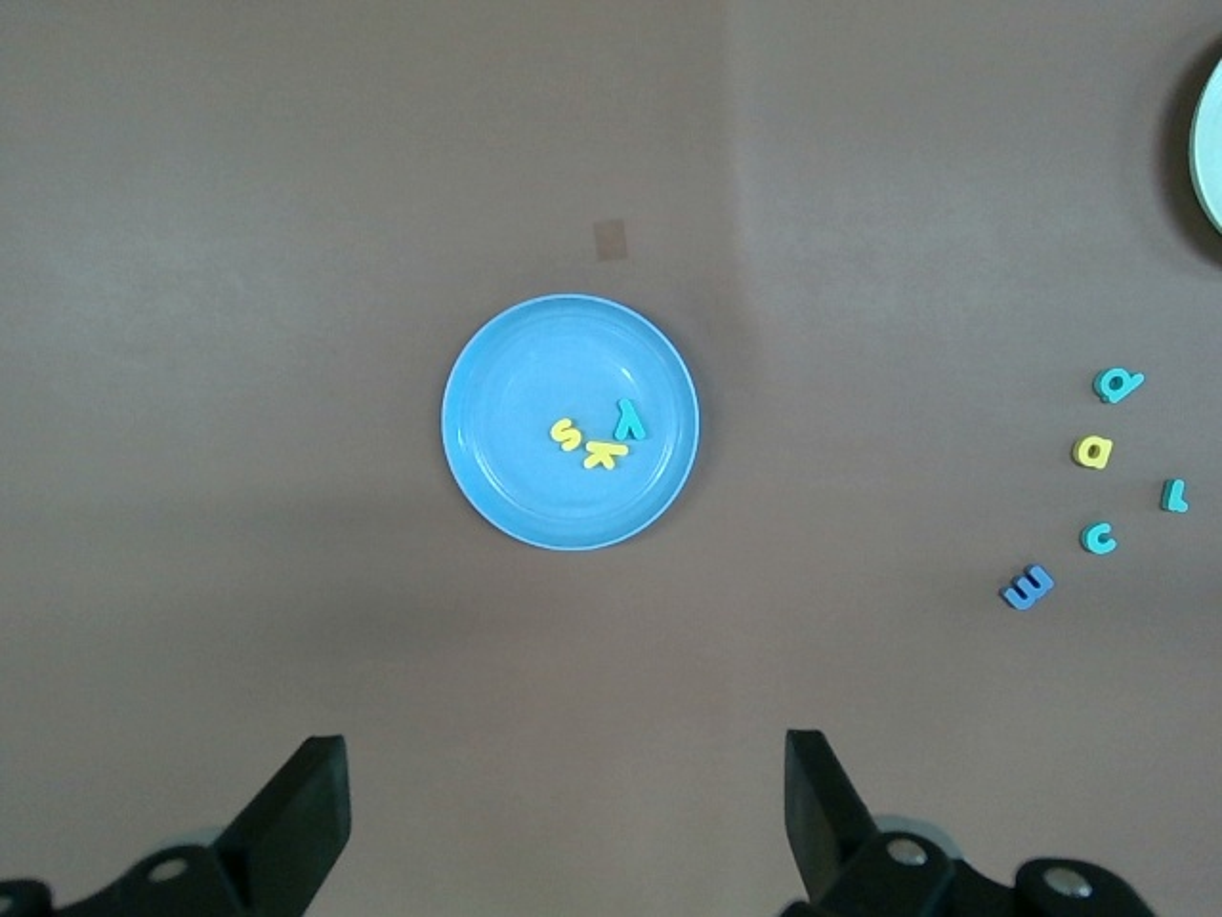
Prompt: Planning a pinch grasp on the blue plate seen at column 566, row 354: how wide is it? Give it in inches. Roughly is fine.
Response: 8 inches

